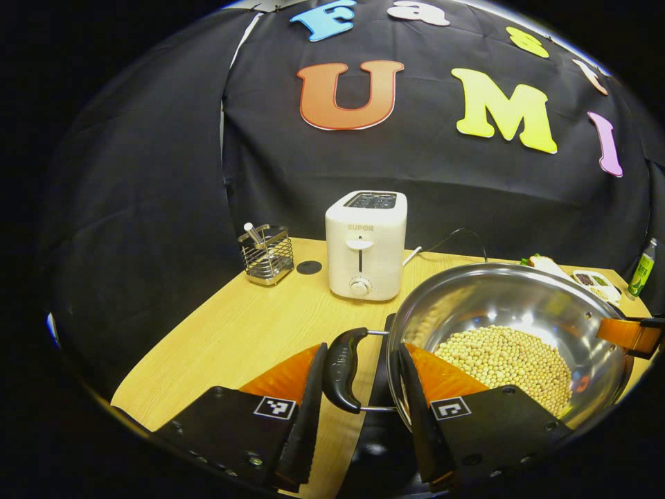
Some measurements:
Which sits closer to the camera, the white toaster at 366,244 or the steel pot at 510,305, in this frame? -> The steel pot is the nearer one.
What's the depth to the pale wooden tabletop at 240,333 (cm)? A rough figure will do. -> Roughly 28cm.
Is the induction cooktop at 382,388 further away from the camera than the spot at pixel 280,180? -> nope
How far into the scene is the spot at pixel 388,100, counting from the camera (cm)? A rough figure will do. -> About 45cm.
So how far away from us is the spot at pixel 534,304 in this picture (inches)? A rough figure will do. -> Somewhere near 7in.
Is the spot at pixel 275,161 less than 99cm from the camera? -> yep
